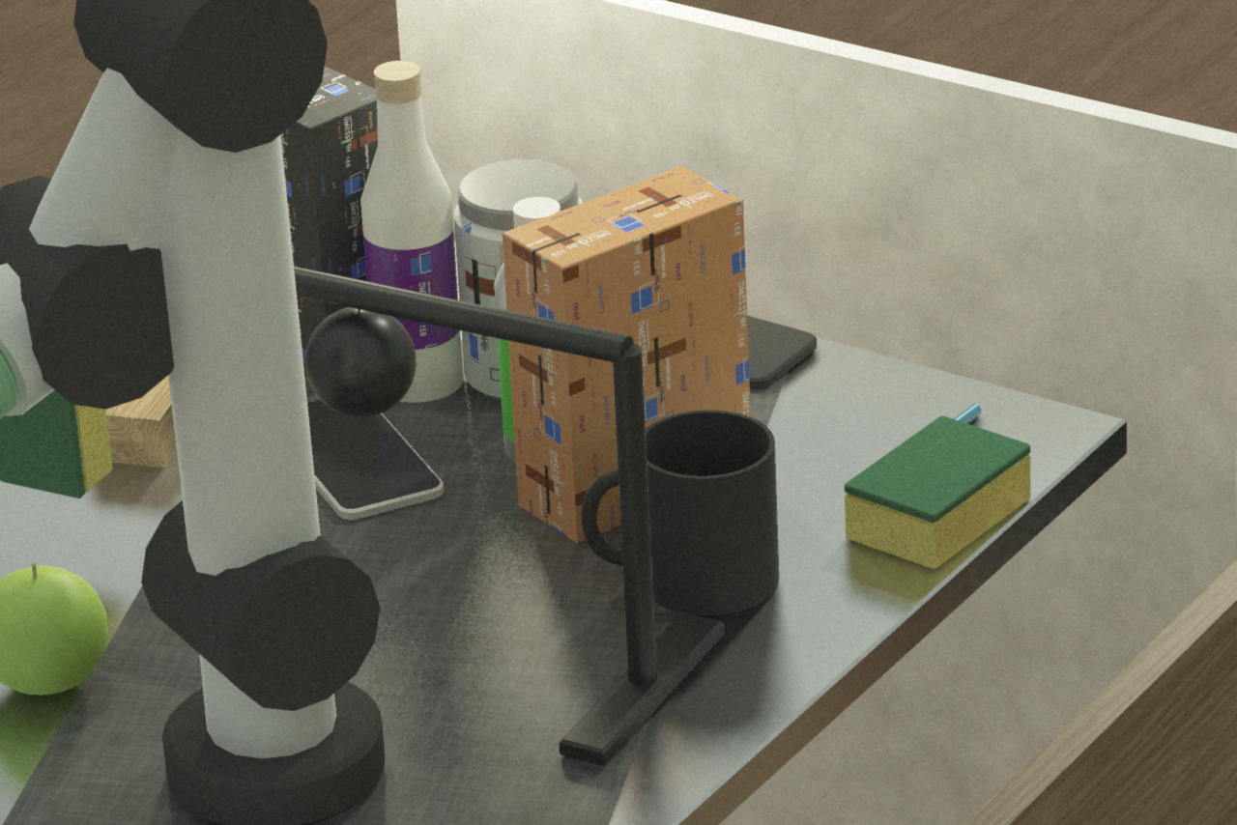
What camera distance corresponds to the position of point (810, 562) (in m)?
3.10

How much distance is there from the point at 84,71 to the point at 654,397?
2.72m

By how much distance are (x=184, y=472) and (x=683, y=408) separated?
453 millimetres

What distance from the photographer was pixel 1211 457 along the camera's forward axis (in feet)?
11.16

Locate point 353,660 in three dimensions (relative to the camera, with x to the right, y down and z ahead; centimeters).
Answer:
(-15.3, 14.3, 284.4)

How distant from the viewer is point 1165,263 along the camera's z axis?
11.000 feet

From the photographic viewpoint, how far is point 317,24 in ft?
8.71

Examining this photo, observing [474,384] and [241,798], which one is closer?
[241,798]

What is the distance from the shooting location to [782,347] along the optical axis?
131.23 inches

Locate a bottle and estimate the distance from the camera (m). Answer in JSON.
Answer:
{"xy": [412, 226], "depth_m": 3.241}

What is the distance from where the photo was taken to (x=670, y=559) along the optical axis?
304.0cm

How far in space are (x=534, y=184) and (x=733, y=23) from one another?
29.3cm

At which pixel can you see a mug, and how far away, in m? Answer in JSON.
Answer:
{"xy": [704, 512], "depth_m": 3.014}

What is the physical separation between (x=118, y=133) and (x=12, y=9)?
327.5 cm

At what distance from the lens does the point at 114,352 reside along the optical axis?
2.73 meters

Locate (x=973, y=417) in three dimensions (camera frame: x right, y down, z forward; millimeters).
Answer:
(234, 4, 3249)

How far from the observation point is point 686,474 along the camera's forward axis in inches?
121.82

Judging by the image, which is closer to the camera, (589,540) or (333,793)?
(333,793)

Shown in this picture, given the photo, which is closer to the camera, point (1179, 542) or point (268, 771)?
point (268, 771)
